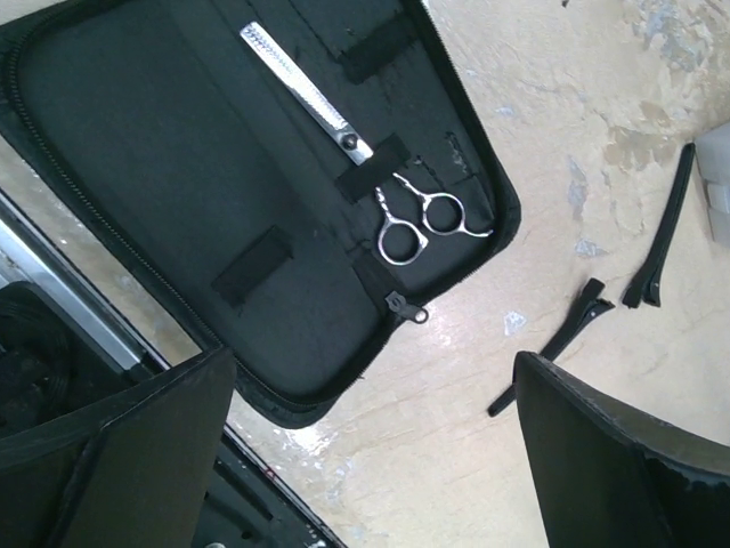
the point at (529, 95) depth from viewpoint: 28.2 cm
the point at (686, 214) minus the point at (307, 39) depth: 8.8 cm
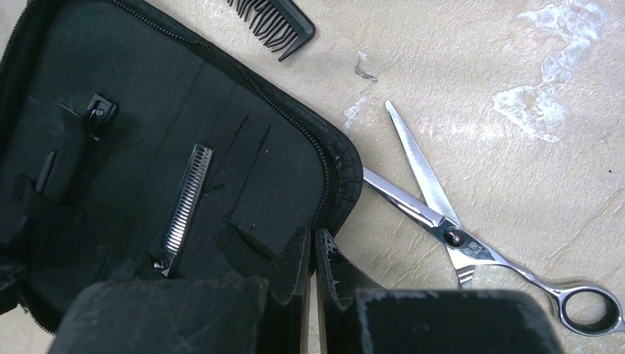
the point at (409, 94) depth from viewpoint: 15.3 cm
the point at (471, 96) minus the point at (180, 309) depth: 11.6 cm
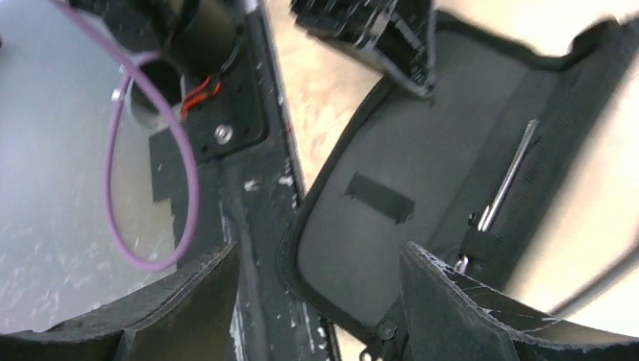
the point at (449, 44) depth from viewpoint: 29.5 cm
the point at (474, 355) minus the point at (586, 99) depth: -16.8 cm
